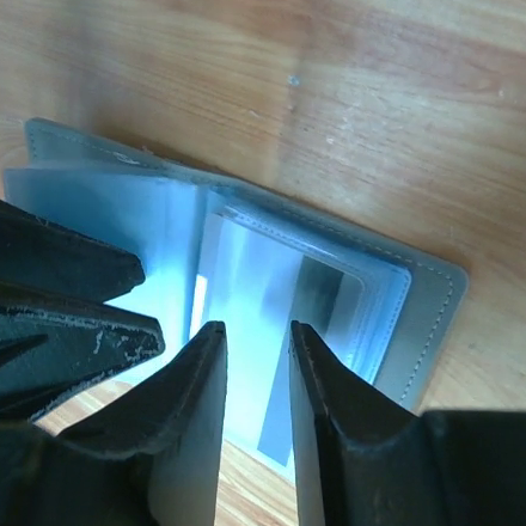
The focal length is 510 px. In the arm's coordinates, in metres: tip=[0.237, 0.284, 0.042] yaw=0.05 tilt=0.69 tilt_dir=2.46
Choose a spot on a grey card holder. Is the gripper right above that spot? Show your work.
Grey card holder: pixel (256, 263)
Spot straight below the gripper: (273, 304)
Error right in the picture ≈ -0.006 m
Error up in the picture ≈ 0.012 m
Picture right, in the arm's axes = (cos(yaw), sin(yaw)) = (cos(0.05), sin(0.05)) = (0.999, 0.050)
Picture up, in the arm's axes = (-sin(yaw), cos(yaw)) = (-0.050, 0.999)
Move = error right × picture right + error up × picture up = -0.006 × (0.999, 0.050) + 0.012 × (-0.050, 0.999) = (-0.007, 0.012) m
Target = tip + move = (0.237, 0.284) + (-0.007, 0.012) = (0.230, 0.296) m
Length of the move = √((-0.007)² + 0.012²) = 0.014 m
Lined up (within 0.02 m)? 0.014 < 0.02, so yes
